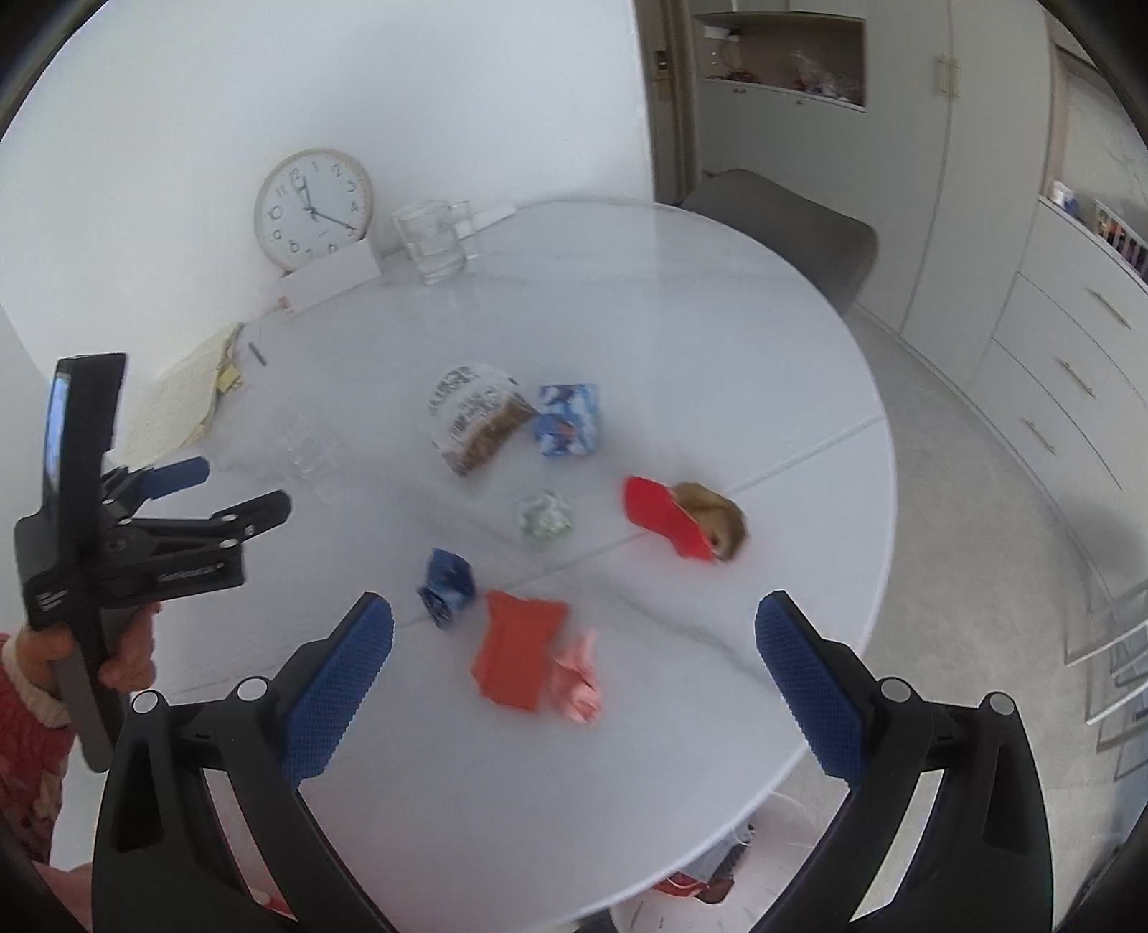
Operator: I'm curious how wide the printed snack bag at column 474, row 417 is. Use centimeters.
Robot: 9.5 cm
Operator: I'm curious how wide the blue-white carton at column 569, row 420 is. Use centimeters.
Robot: 5.2 cm
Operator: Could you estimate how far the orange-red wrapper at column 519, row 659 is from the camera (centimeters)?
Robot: 26.2 cm
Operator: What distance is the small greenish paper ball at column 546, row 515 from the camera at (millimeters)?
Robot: 328 mm
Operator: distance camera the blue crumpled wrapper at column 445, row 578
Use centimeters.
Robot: 29.6 cm
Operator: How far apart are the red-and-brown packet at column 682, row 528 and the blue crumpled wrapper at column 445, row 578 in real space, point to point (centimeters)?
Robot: 16.7 cm
